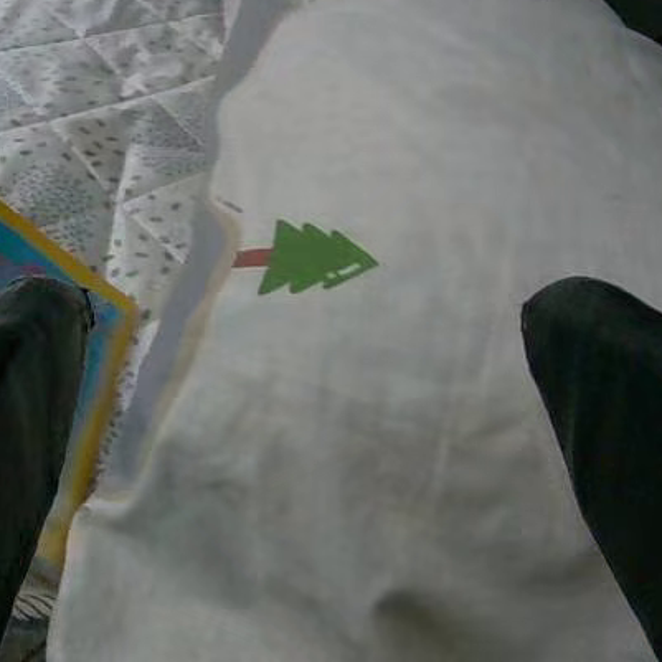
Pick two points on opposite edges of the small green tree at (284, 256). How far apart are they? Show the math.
Real size ≈ 5.5 cm
Endpoints: (236, 259), (366, 252)
Size in pixels = sqrt((366 - 236)^2 + (259 - 252)^2) = 130 px
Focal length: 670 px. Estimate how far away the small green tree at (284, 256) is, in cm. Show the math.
Depth = focal length * real size / size in pixels = 670 * 5.5 / 130 = 28.3 cm
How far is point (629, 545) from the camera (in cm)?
7.9
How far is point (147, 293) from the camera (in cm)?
42.6
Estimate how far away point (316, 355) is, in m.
0.256
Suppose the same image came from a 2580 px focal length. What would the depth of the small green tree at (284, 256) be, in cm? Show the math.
Depth = focal length * real size / size in pixels = 2580 * 5.5 / 130 = 109.2 cm
